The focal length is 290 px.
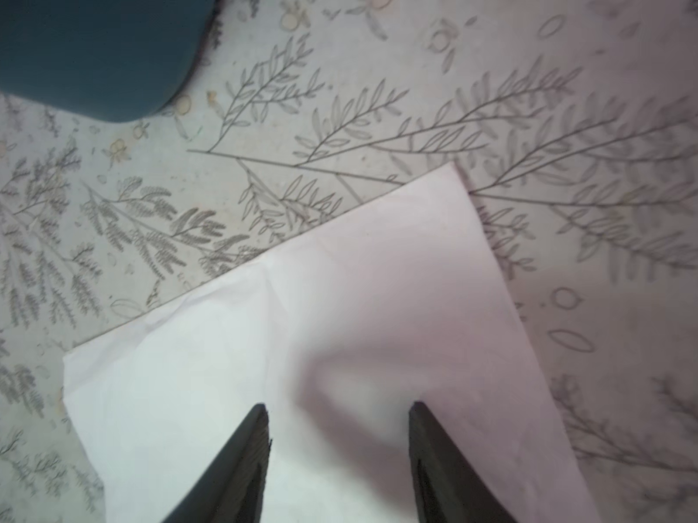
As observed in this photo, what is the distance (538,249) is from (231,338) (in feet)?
0.361

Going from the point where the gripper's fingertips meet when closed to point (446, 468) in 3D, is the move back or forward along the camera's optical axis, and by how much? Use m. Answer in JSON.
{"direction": "back", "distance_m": 0.027}

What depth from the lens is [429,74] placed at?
0.307 feet

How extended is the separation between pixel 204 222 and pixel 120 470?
12.3 cm

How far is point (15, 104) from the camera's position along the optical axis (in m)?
0.156

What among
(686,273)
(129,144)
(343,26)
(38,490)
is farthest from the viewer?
(38,490)

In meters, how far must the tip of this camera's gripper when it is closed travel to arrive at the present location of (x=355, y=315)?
0.032

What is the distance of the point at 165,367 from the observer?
0.129m

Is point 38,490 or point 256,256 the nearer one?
point 256,256

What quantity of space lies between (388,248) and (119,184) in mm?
131

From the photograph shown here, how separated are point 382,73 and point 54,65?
10.1 cm

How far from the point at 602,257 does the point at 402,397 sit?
0.224ft

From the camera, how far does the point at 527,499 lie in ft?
0.291

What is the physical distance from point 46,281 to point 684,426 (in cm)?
26.2

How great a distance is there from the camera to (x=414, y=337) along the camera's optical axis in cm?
9.5

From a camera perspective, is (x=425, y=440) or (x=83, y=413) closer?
(x=425, y=440)

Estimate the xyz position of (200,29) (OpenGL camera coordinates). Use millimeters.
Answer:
(-57, 84, -109)

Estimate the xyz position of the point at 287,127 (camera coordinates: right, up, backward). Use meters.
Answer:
(-0.023, 0.047, -0.108)

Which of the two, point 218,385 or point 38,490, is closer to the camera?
point 218,385

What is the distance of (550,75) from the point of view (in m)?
0.084

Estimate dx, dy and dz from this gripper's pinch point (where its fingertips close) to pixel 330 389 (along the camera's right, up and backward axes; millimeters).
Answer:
(-3, 6, -9)

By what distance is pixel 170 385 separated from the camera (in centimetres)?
12.8

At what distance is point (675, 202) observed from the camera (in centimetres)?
7.7

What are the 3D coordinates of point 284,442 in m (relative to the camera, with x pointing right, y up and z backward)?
(-0.025, -0.063, -0.111)

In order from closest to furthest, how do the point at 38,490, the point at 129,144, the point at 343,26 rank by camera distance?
the point at 343,26
the point at 129,144
the point at 38,490

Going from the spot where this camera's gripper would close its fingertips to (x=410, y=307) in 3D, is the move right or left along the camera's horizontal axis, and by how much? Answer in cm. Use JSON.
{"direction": "right", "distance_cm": 2.4}

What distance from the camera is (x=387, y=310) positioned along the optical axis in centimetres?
9.7
